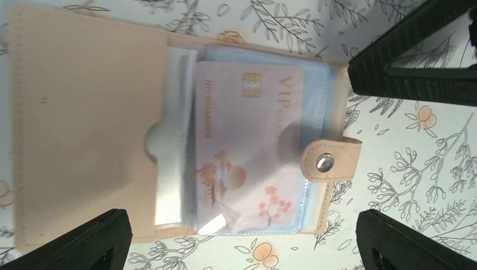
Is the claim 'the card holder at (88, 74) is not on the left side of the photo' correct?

no

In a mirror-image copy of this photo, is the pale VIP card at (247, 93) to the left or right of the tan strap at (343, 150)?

right

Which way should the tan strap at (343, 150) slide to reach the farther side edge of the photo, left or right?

left

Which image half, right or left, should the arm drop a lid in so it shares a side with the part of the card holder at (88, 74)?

left

